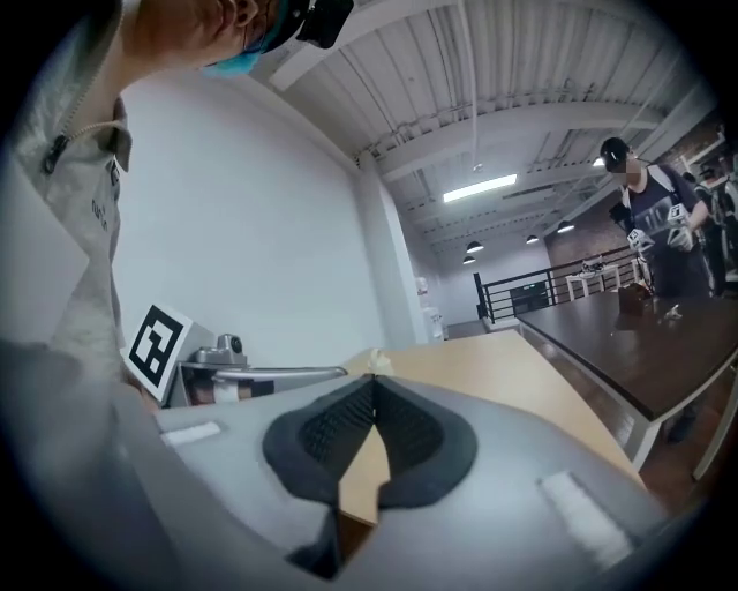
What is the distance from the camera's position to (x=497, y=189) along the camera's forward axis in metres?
2.88

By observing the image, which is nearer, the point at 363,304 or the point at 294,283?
the point at 294,283

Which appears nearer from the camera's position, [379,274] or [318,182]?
[318,182]

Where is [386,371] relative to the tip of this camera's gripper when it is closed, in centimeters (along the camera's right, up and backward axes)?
(3.8, -13.5, -27.2)

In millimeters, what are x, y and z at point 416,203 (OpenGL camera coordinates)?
(875, 1721, -3273)

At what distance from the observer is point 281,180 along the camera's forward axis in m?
0.87

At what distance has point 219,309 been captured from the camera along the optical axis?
51.2cm

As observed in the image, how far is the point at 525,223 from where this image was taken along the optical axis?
13.278 feet

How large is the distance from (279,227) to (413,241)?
3.28 m

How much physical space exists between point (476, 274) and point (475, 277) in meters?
0.09

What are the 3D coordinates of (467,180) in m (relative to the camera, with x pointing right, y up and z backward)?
(1.699, 1.957, -2.641)

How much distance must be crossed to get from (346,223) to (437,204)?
9.036ft

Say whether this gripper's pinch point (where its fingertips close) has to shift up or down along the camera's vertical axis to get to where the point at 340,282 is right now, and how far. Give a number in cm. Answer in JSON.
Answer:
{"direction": "up", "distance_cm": 10.0}

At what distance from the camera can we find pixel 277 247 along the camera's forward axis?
0.79 meters

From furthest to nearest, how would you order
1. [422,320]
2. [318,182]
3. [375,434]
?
1. [422,320]
2. [318,182]
3. [375,434]

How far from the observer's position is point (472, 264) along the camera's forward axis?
4.70 meters

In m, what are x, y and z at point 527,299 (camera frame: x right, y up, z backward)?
(5.446, -0.373, -5.003)

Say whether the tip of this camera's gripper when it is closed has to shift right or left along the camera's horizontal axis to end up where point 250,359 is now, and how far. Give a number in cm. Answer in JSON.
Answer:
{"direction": "left", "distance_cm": 46.9}

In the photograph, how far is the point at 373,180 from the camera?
5.742ft

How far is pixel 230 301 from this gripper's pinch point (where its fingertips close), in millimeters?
696

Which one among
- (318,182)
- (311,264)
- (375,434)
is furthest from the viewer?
(318,182)

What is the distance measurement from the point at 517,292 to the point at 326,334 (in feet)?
22.32

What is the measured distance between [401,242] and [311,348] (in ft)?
4.97

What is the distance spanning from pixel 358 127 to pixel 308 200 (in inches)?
47.26

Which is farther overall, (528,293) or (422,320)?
(528,293)

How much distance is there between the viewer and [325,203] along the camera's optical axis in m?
1.22

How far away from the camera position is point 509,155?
193.9cm
